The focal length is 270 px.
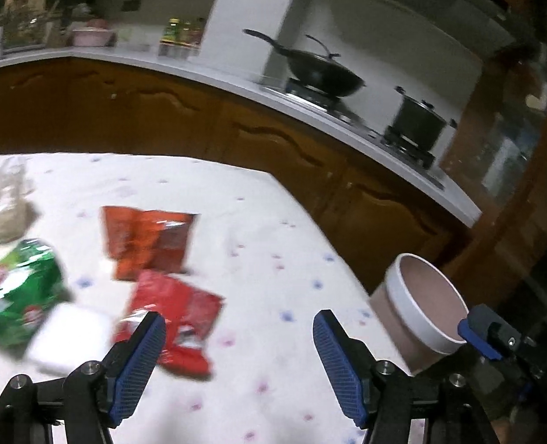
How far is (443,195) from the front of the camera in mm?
752

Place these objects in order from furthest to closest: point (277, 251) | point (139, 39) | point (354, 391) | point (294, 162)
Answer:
point (139, 39)
point (294, 162)
point (277, 251)
point (354, 391)

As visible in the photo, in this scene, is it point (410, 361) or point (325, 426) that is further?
point (410, 361)

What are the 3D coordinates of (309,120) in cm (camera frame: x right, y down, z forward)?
(11.6, -30.7, 77.9)

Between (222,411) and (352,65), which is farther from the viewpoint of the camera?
(352,65)

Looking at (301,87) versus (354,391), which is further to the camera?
(301,87)

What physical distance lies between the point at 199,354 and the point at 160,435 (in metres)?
0.070

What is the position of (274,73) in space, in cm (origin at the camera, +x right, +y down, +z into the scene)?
(2.5, -67.5, 109.6)

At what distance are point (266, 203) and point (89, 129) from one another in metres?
1.094

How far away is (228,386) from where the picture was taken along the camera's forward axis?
18.2 cm

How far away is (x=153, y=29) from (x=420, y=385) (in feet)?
6.043

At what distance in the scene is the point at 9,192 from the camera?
0.174 m

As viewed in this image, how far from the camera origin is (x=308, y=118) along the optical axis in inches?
30.68

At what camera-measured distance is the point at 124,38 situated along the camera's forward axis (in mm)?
1251

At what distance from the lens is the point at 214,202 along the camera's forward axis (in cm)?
38.0

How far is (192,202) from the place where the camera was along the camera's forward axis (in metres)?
0.360

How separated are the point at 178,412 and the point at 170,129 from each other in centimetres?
96.7

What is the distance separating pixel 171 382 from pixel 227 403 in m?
0.046

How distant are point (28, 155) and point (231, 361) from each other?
44.3 cm

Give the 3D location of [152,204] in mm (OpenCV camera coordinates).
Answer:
(-155, -24, 324)

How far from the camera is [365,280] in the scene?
97.2 cm

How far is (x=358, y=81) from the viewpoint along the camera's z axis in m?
0.916

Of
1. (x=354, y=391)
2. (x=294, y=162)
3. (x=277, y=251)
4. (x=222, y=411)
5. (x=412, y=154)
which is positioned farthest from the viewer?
(x=412, y=154)
